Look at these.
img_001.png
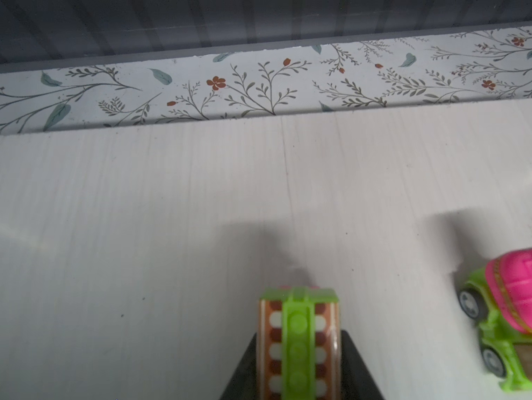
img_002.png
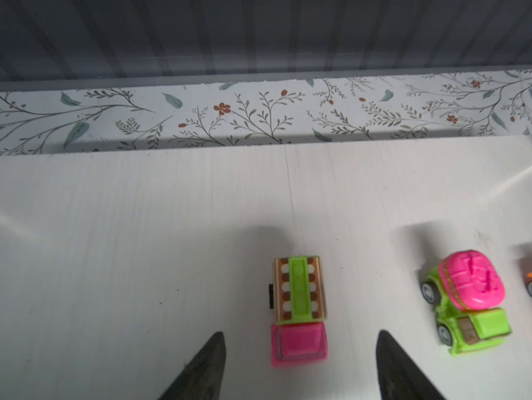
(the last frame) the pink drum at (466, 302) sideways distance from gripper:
3.5 in to the right
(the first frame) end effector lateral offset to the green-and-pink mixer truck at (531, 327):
3.4 in to the right
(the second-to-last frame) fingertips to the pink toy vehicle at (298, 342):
1.2 in
